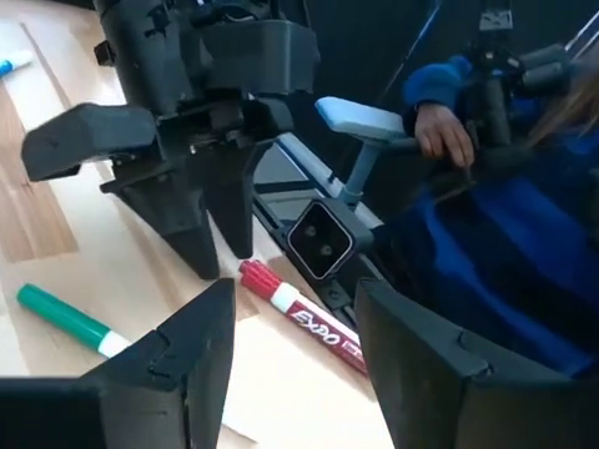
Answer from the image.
**Question:** In 'from the camera, the green marker at 65,317 is on the ___ of the red marker at 262,282', which option is incorrect, right or left?
**Answer:** Right

**Question:** If a tracker's offset is estimated x minus true x (rightward positive), and it put the estimate on the red marker at 262,282 when the truth was the green marker at 65,317, is the offset positive or negative?
**Answer:** Positive

